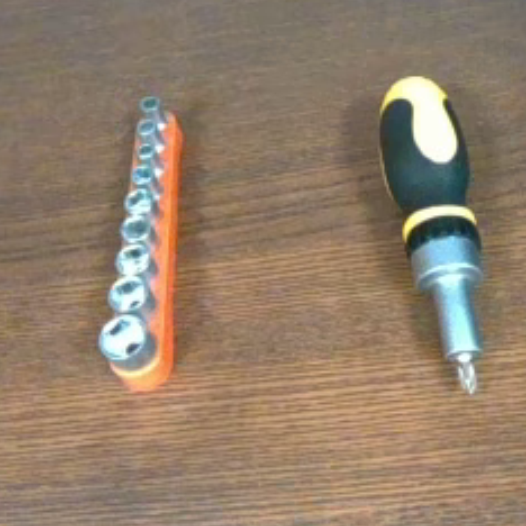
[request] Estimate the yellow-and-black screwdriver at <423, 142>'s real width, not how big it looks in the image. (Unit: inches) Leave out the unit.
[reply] 0.9
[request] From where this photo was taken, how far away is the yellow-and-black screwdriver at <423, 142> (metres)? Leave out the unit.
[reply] 0.247
